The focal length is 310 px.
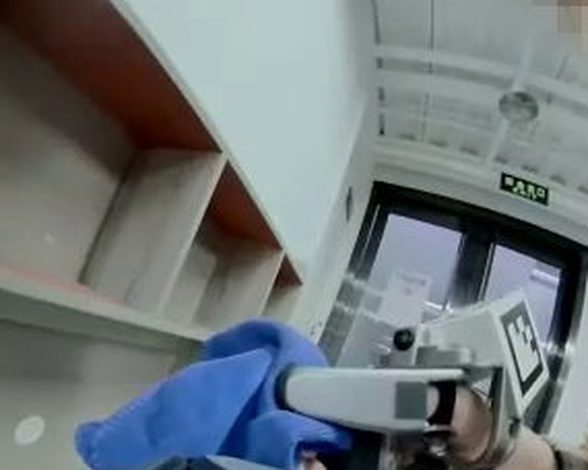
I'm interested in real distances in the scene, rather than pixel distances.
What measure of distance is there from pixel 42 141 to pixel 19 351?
24.8cm

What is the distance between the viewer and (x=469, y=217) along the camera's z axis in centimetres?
274.0

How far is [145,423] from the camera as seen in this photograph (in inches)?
4.15

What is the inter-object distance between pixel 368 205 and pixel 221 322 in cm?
246.8

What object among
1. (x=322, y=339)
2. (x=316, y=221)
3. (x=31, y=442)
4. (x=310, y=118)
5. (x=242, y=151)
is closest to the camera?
(x=31, y=442)

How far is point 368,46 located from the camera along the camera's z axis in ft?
5.557

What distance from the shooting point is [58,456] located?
304mm

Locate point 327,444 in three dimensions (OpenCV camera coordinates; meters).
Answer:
(0.022, 0.100, 0.135)

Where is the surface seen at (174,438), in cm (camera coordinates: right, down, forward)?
(-4.7, 8.6, 10.6)

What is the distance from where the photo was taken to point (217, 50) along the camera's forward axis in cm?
53.7

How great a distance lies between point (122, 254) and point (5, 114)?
0.200 m

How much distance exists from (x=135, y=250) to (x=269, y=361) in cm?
25.1

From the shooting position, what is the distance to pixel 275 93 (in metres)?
0.783

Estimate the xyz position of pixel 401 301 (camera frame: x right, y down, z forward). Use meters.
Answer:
(0.869, 0.502, 2.531)

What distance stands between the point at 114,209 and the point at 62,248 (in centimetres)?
8.7

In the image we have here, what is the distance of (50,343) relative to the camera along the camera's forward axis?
0.289 m

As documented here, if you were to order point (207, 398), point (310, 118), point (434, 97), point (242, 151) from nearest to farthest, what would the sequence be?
point (207, 398)
point (242, 151)
point (310, 118)
point (434, 97)

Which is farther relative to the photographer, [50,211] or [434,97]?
[434,97]

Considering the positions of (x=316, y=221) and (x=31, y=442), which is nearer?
(x=31, y=442)

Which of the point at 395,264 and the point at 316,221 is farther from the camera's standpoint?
the point at 395,264

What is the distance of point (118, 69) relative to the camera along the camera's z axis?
25.3 centimetres

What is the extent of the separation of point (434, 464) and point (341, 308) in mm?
2447

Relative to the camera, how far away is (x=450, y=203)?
2.763m
